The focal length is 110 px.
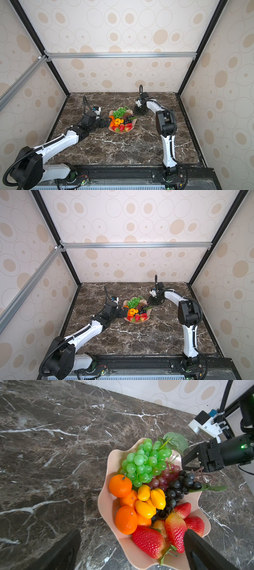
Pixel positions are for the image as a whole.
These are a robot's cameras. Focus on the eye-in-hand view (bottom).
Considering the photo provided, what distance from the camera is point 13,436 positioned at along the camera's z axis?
231 mm

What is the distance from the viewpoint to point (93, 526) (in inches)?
8.44

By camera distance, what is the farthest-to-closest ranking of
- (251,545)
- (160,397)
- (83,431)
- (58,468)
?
(160,397), (251,545), (83,431), (58,468)

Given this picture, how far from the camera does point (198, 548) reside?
0.237 ft

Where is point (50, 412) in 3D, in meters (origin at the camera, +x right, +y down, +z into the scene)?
(-0.194, -0.149, 0.279)

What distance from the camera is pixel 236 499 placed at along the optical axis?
400mm

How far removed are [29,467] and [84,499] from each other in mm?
121

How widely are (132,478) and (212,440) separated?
0.634 feet

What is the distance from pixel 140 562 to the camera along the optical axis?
170 mm

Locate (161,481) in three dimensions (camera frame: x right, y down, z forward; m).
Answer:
(0.081, 0.016, 0.249)

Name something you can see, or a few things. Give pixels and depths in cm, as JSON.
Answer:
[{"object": "bowl", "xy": [108, 501], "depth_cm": 20.6}]

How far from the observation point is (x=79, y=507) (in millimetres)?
219

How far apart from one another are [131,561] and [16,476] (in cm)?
24.6

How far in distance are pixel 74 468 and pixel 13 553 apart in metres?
0.15

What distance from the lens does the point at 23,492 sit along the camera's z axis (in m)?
0.20

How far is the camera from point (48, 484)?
0.712 feet

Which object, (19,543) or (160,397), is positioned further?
(160,397)

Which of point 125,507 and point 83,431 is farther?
point 83,431
